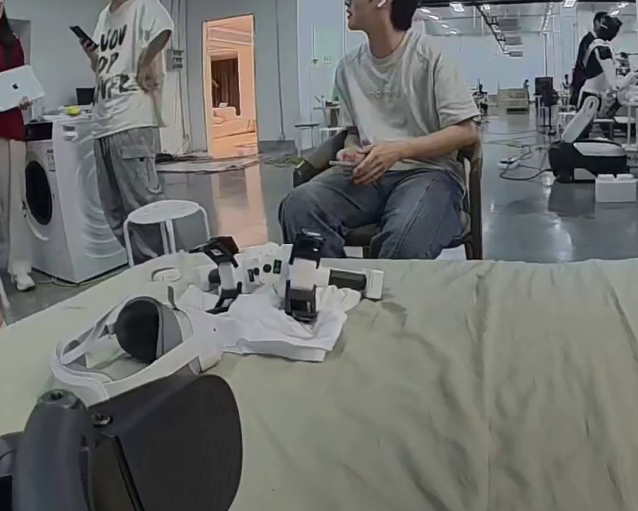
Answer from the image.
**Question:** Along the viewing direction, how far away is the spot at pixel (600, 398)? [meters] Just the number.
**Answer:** 0.48

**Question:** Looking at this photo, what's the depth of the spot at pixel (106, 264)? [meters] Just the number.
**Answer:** 2.57

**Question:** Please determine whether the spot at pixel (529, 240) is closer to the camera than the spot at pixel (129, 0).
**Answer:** No.

